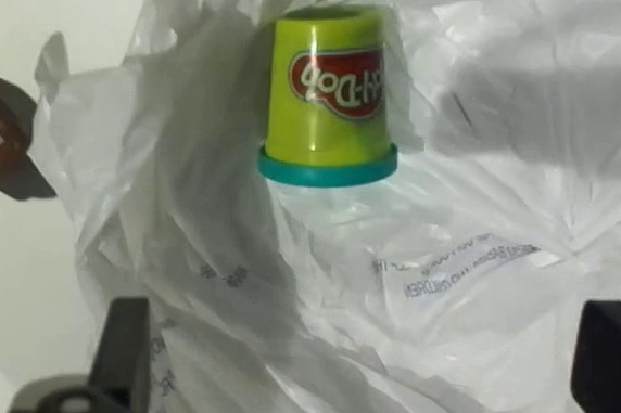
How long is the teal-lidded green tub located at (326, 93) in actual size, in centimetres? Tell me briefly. End to end, the teal-lidded green tub located at (326, 93) spans about 6 cm.
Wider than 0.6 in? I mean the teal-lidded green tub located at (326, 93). Yep.
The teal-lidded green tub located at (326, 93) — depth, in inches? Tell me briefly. In camera coordinates, the teal-lidded green tub located at (326, 93) has a depth of 11 in.
